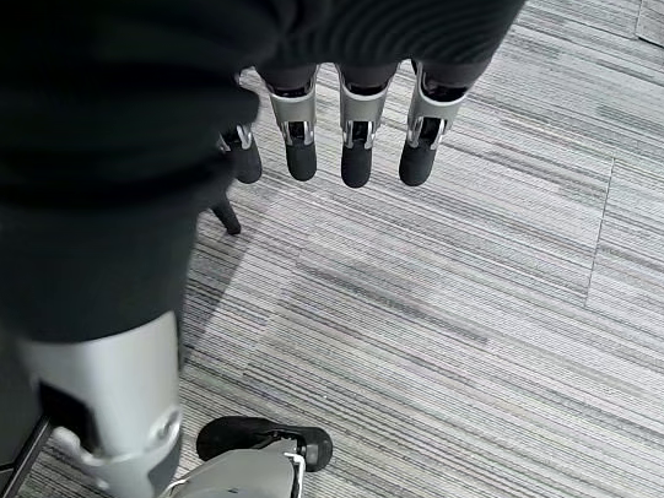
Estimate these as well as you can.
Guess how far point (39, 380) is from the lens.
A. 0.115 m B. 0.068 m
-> B. 0.068 m
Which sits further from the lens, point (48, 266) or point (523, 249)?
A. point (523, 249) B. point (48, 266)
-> A. point (523, 249)
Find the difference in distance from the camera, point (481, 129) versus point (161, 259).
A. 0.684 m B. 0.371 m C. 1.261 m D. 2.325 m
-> A. 0.684 m
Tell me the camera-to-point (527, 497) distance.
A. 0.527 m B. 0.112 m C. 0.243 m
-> A. 0.527 m
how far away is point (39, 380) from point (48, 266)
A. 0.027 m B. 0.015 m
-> A. 0.027 m
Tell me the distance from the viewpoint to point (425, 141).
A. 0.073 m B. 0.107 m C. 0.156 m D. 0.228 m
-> C. 0.156 m
